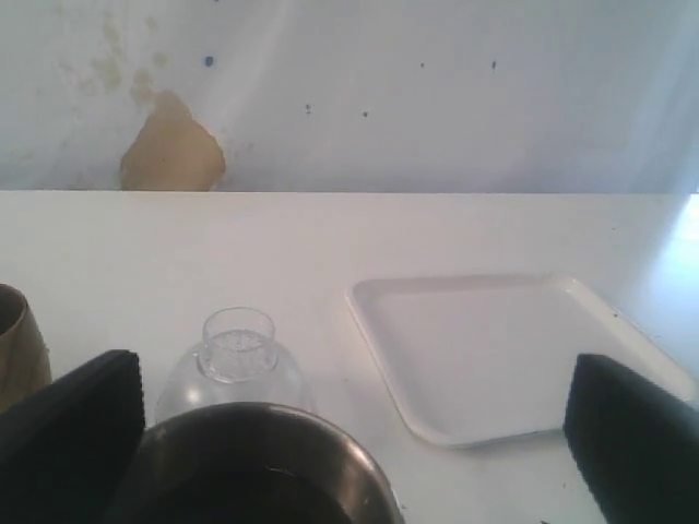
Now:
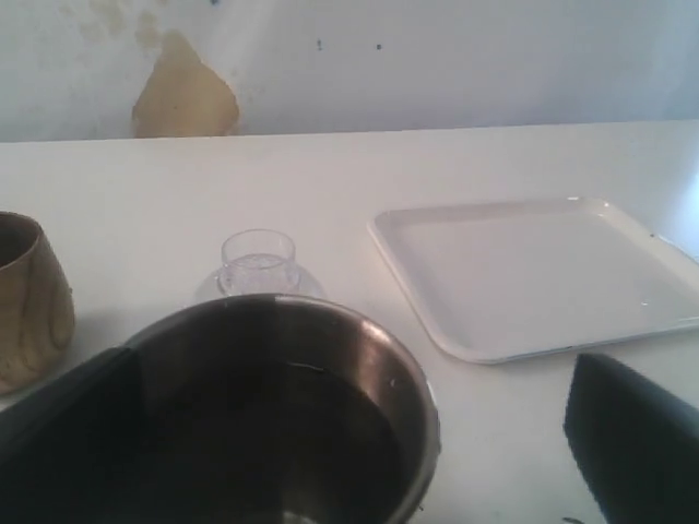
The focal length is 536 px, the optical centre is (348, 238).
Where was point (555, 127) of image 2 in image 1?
[529, 195]
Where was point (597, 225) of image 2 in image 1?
[565, 301]
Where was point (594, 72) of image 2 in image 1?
[567, 146]
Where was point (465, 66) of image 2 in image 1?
[446, 134]
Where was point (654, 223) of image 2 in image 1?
[618, 301]
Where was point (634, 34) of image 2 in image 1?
[604, 113]
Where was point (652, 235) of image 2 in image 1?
[615, 314]
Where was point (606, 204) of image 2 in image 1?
[574, 280]
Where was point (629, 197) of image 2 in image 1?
[596, 272]
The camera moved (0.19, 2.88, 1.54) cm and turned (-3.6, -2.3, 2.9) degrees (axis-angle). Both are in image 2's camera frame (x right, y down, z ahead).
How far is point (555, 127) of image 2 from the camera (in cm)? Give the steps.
Same point in image 1: (529, 195)
Lens distortion: small
Without the rotation = (529, 195) rotated by (3.6, 2.3, -2.9) degrees = (551, 150)
Shift in y = 150 − 127 = 23 px
Pixels from centre = 150 − 238 = -88 px
Depth = (focal length × move down − pixels from centre × move ahead) ÷ shift = (536 × 2.88 − (-88) × 1.54) ÷ 23 = (1543.68 − (-135.52)) ÷ 23 = 1679.2 ÷ 23 = 73.0 cm
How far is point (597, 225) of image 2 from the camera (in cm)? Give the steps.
Same point in image 1: (565, 301)
Lens distortion: small
Without the rotation = (565, 301) rotated by (3.6, 2.3, -2.9) degrees = (591, 256)
Shift in y = 256 − 225 = 31 px
Pixels from centre = 256 − 238 = 18 px
Depth = (focal length × move down − pixels from centre × move ahead) ÷ shift = (536 × 2.88 − 18 × 1.54) ÷ 31 = (1543.68 − 27.72) ÷ 31 = 1515.96 ÷ 31 = 48.9 cm
